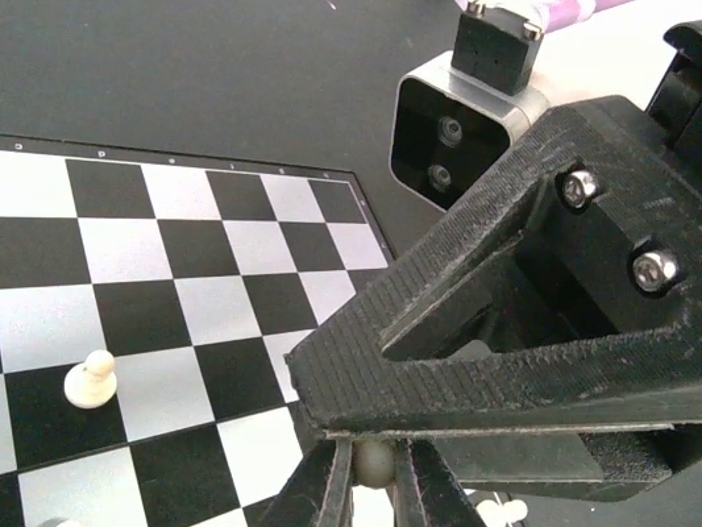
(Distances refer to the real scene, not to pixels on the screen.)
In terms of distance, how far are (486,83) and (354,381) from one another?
10.2 cm

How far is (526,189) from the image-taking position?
9.9cm

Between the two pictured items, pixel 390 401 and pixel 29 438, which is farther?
pixel 29 438

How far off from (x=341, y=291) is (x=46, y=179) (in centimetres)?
14.0

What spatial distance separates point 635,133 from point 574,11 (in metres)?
0.071

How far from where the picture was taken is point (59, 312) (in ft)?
0.617

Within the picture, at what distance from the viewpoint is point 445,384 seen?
83 mm

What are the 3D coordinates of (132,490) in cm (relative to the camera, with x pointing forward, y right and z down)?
(16.8, -7.1, 7.4)

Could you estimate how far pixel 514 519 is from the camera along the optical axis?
0.778ft

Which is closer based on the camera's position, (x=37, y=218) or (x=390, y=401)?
(x=390, y=401)

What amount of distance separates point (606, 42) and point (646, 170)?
0.689 metres

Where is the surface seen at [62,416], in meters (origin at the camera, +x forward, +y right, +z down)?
(0.170, -0.094, 0.050)

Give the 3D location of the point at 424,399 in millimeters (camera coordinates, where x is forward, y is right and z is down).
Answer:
(82, 12, 22)

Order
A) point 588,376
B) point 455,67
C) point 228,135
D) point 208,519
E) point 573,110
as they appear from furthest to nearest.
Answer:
1. point 228,135
2. point 208,519
3. point 455,67
4. point 573,110
5. point 588,376

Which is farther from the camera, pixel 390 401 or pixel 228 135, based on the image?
pixel 228 135

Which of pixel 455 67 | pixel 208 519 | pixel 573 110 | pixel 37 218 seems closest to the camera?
pixel 573 110

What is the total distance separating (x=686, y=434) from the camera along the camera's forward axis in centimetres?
10.2

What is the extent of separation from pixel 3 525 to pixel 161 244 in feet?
0.382

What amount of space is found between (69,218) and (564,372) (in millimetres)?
201

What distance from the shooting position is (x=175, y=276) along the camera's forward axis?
0.729ft

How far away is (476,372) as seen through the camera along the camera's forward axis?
0.083 meters

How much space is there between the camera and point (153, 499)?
0.555 feet

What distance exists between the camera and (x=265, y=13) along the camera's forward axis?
423mm
